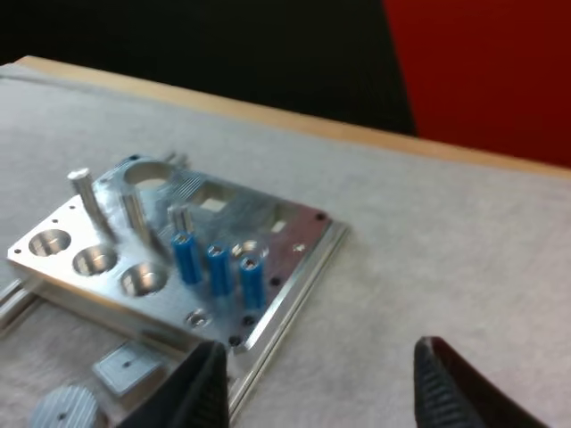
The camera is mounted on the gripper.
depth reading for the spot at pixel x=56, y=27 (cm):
127.8
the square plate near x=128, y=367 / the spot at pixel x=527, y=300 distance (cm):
36.5
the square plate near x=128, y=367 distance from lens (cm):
43.2
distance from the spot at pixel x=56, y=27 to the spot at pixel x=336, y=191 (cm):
96.8
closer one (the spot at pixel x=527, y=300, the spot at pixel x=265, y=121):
spot at pixel x=527, y=300
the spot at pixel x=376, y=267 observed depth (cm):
55.2
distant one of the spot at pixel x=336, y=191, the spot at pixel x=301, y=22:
spot at pixel x=301, y=22
